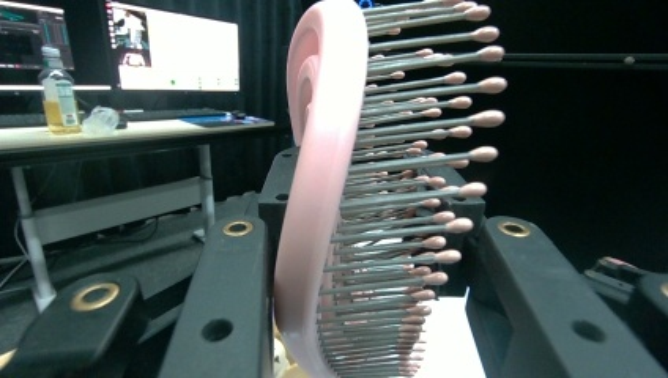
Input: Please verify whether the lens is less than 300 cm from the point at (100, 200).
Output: Yes
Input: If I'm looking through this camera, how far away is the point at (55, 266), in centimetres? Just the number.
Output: 164.9
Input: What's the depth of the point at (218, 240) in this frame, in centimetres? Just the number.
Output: 7.2
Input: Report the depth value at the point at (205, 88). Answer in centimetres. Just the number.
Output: 169.1
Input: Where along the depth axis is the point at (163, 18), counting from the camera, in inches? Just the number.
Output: 58.1
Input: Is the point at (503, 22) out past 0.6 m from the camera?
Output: Yes
